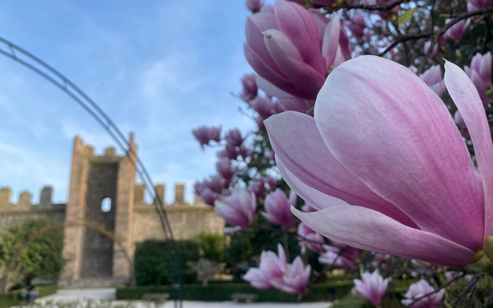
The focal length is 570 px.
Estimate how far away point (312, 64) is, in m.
0.23
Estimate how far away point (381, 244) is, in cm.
22.3
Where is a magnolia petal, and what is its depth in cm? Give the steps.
Location: (402, 146)
Edge pixels: (335, 69), (481, 246)
Size in the image = sqrt((481 - 335)^2 + (246 - 69)^2) = 229 px
Real size ≈ 9.0 cm
Depth = focal length * real size / size in the image = 570 * 9.0 / 229 = 22.4 cm
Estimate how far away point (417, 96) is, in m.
0.22
